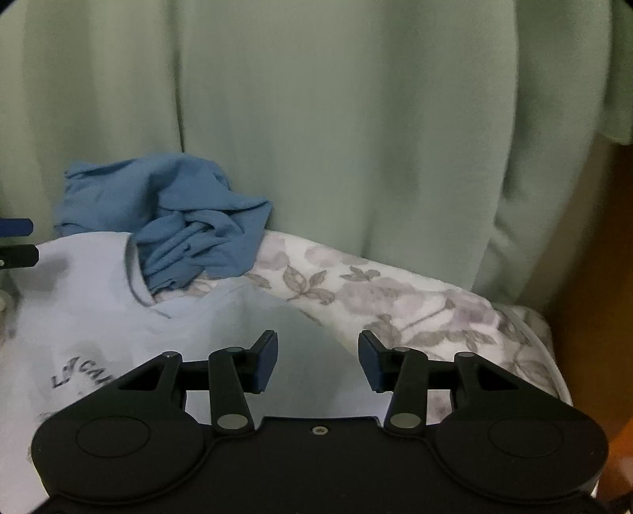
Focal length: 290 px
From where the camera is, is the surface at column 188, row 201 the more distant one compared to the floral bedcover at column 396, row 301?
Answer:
yes
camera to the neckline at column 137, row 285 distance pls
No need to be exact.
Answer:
Depth: 25 cm.
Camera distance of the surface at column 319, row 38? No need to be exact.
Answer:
I'd estimate 22 cm.
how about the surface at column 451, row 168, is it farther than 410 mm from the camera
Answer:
no
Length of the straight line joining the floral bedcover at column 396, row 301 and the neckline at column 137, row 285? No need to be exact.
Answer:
Around 25 cm, point to point.
